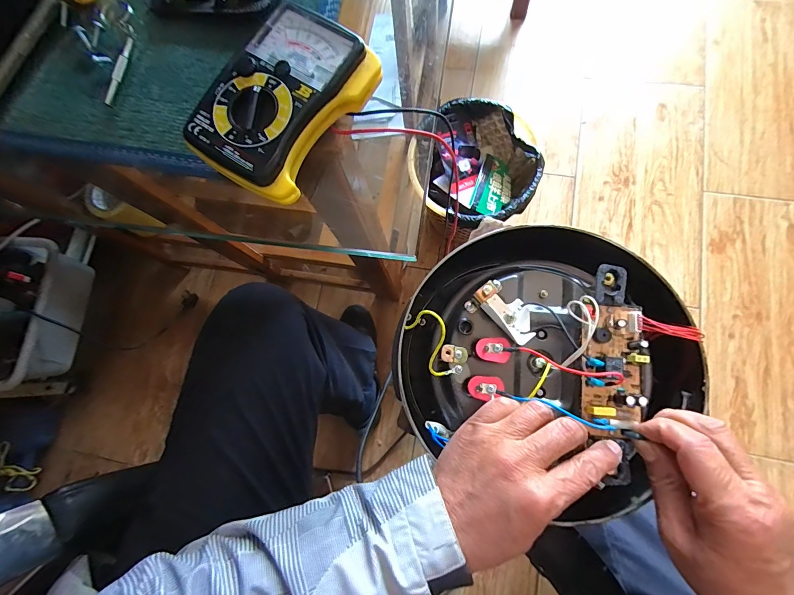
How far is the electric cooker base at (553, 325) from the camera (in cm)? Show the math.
Edges: (439, 262), (704, 412)
Actual span ~ 28.0 cm
Span in the image = sqrt((704 - 439)**2 + (412 - 262)**2) = 305 px
Focal length ~ 360 px
Distance = focal length * actual span / span in the image = 360 * 28.0 / 305 = 33.0 cm
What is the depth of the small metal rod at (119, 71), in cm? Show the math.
Edges: (131, 36), (106, 105)
Actual span ~ 5.4 cm
Span in the image = sqrt((131 - 106)**2 + (105 - 36)**2) = 73 px
Distance = focal length * actual span / span in the image = 360 * 5.4 / 73 = 26.6 cm
